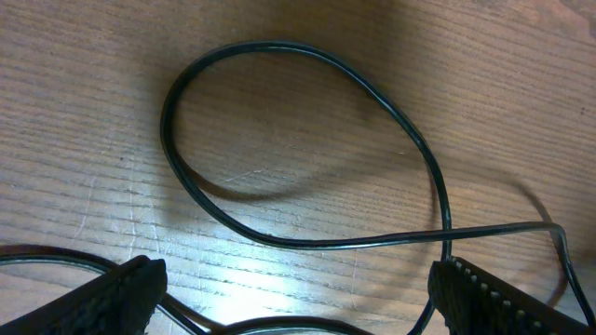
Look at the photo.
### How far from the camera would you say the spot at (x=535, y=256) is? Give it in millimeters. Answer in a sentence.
The range from the camera to the spot at (x=535, y=256) is 191 millimeters.

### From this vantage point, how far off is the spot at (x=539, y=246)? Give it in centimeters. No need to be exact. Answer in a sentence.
Measured from the camera, the spot at (x=539, y=246) is 19 centimeters away.

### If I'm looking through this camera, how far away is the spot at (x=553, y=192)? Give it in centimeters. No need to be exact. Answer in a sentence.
In camera coordinates, the spot at (x=553, y=192) has a depth of 19 centimeters.

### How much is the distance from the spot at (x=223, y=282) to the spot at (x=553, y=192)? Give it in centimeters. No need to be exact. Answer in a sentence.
The spot at (x=223, y=282) and the spot at (x=553, y=192) sit about 20 centimeters from each other.

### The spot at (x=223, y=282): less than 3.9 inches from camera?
no

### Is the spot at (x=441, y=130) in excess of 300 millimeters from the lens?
no

